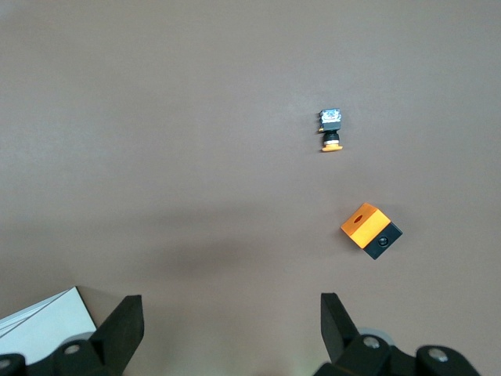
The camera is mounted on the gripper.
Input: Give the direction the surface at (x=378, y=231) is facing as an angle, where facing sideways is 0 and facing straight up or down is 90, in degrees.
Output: ~88 degrees.
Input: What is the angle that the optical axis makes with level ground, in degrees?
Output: ~82 degrees.
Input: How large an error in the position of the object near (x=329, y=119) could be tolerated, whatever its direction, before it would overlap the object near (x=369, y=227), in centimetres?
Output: ~11.4 centimeters.
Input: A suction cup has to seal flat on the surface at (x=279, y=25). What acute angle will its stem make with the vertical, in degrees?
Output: ~0 degrees.
